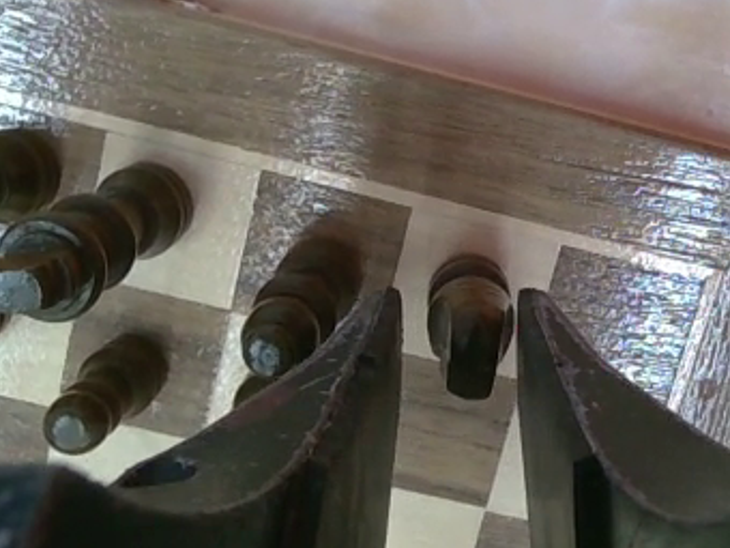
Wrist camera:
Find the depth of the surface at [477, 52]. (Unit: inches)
That's 7.1 in.
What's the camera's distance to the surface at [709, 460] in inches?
3.0 in or so.
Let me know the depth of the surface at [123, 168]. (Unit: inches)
I'd say 6.7 in.
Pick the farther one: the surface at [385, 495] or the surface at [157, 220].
Probably the surface at [157, 220].
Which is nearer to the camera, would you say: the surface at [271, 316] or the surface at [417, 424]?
The surface at [271, 316], by the look of it.
